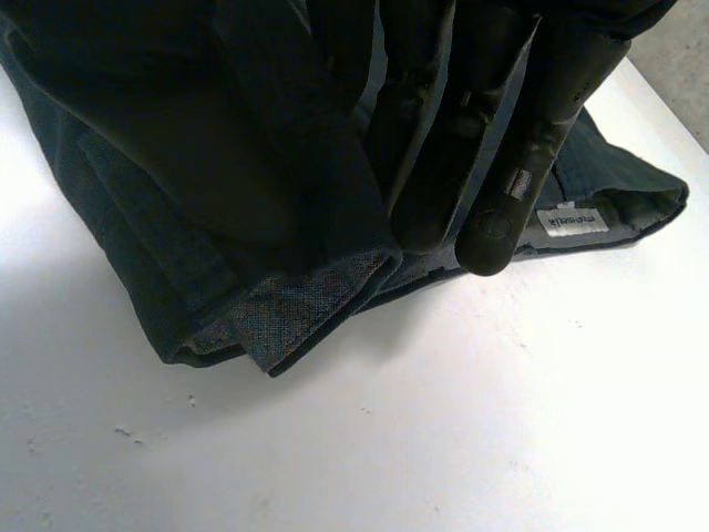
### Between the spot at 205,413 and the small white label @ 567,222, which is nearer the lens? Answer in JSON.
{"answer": "spot at 205,413"}

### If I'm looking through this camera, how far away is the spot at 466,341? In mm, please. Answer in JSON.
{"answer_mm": 183}

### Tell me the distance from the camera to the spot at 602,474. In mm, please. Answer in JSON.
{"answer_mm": 186}

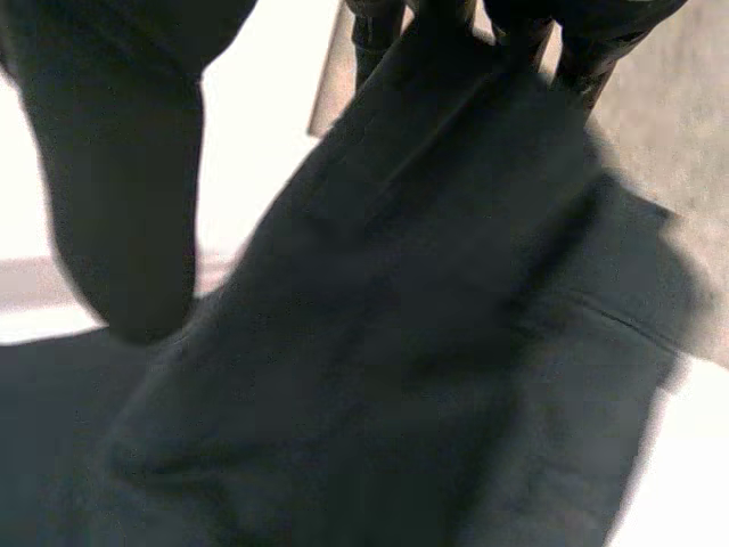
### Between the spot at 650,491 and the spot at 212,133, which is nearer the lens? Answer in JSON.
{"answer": "spot at 650,491"}

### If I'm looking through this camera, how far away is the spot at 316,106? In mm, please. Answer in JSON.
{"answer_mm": 971}

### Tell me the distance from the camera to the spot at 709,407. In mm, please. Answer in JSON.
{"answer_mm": 477}

